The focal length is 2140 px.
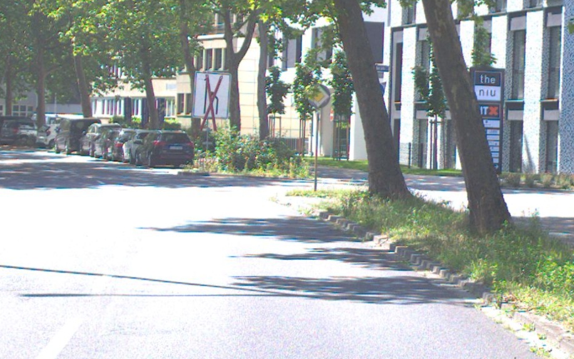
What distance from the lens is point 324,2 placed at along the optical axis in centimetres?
4300

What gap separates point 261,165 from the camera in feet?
239

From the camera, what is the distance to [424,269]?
25119mm

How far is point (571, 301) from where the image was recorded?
60.3 feet

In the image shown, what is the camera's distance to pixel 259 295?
20324mm

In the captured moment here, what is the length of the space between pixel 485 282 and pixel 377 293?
1272 mm

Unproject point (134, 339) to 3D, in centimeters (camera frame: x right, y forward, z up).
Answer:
(-113, 1597, -118)

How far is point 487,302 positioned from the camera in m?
20.0

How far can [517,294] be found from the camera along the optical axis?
18818 millimetres

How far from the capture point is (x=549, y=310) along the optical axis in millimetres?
18158

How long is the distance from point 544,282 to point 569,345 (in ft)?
14.7

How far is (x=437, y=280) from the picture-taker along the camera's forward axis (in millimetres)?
23292

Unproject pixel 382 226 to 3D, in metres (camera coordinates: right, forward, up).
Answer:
(1.57, 35.15, -0.77)

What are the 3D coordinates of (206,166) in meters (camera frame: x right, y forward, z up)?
(-2.80, 75.45, 0.46)
